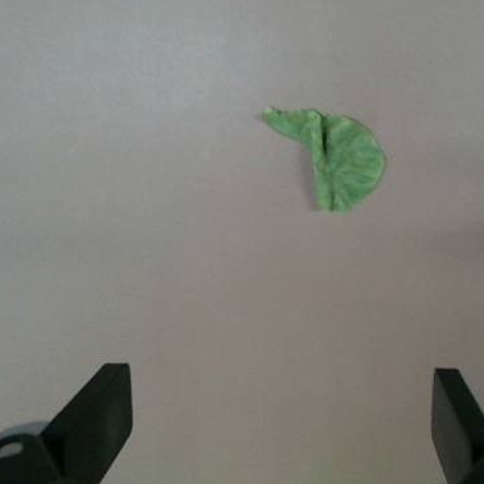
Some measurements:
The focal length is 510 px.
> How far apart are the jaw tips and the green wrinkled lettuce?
16.6 inches
